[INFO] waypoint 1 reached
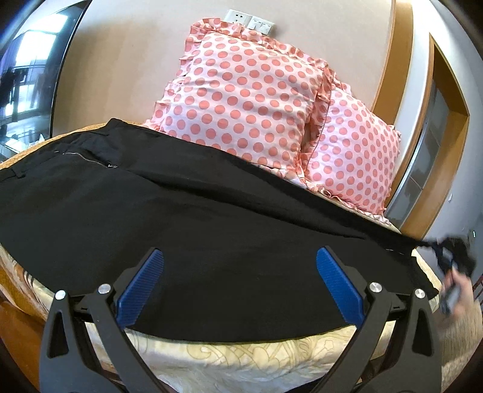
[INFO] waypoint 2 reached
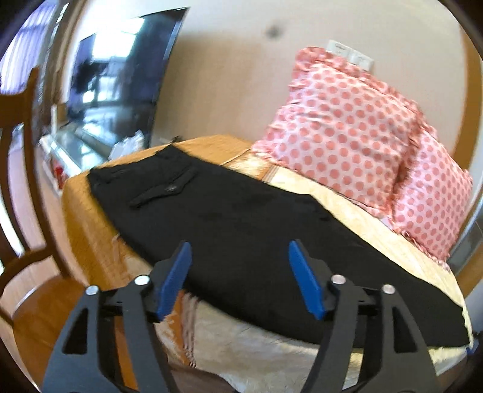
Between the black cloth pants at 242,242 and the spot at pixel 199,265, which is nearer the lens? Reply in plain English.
The spot at pixel 199,265 is closest.
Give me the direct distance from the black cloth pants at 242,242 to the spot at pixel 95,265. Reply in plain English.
They're about 27.3 cm apart.
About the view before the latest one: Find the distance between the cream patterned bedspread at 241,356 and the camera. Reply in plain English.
Depth: 9.7 cm.
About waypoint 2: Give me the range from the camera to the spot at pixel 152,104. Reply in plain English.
Roughly 60.6 cm from the viewpoint.
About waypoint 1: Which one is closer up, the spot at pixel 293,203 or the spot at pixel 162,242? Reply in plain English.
The spot at pixel 162,242.
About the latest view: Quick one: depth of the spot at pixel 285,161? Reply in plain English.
The spot at pixel 285,161 sits about 55.6 cm away.
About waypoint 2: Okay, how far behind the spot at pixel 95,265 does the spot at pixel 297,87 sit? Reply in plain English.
About 29.6 cm further away.
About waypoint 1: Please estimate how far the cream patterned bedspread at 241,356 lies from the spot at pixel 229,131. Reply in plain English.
Straight line: 48.9 cm.
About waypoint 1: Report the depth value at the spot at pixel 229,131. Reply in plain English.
About 48.4 cm from the camera.
